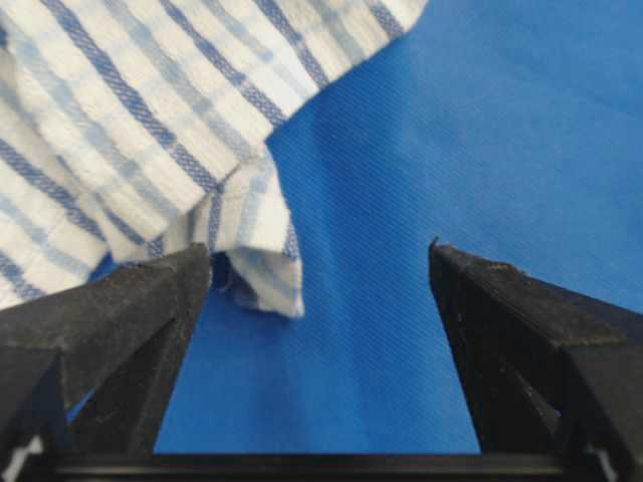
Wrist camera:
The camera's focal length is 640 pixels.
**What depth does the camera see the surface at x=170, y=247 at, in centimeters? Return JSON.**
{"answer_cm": 18.9}

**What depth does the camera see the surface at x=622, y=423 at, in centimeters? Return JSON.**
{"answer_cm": 8.3}

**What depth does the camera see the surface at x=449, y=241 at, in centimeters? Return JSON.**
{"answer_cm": 20.7}

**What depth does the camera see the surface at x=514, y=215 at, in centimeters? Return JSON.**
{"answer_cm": 20.9}

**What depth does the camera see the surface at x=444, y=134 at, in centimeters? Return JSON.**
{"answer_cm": 21.1}

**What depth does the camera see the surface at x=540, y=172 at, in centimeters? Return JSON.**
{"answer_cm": 21.1}

